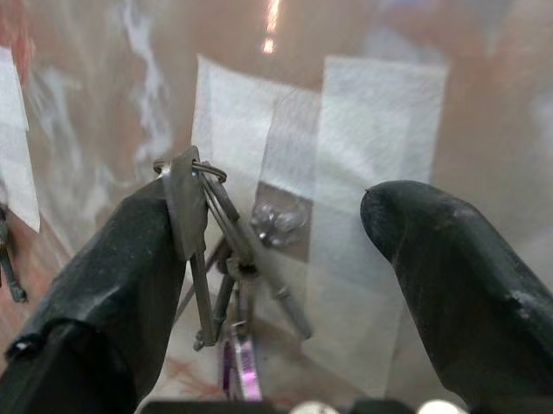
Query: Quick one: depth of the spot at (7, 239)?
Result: Maybe 245mm.
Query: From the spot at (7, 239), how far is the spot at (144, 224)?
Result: Roughly 243mm in a straight line.
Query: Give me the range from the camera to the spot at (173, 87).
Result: 136mm.
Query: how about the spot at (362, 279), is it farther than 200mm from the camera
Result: no
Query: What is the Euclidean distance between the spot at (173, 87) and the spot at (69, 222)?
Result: I get 112mm.
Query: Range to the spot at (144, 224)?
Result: It's roughly 67mm from the lens.
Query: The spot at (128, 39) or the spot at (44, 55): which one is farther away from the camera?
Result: The spot at (44, 55) is farther.
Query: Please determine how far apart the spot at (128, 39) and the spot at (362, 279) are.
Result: They're about 130mm apart.
